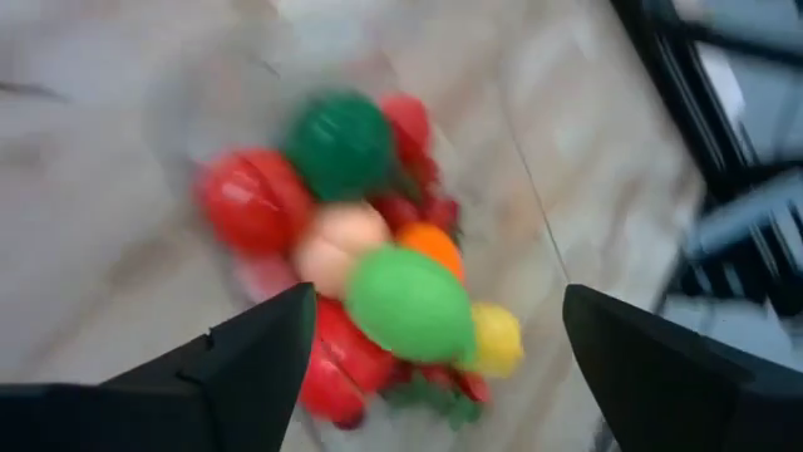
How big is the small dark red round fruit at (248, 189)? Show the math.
Actual size: about 5.4 cm
Opposite edges: (228, 155), (284, 251)
Apparent size = sqrt((284 - 228)^2 + (251 - 155)^2) = 111 px
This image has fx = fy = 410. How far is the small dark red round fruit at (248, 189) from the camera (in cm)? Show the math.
Distance from the camera = focal length * actual size / apparent size = 410 * 5.4 / 111 = 19.9 cm
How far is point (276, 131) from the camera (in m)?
0.246
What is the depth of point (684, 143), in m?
0.495
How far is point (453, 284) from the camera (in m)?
0.207
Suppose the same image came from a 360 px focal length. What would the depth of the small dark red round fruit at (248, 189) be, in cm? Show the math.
Distance from the camera = focal length * actual size / apparent size = 360 * 5.4 / 111 = 17.5 cm
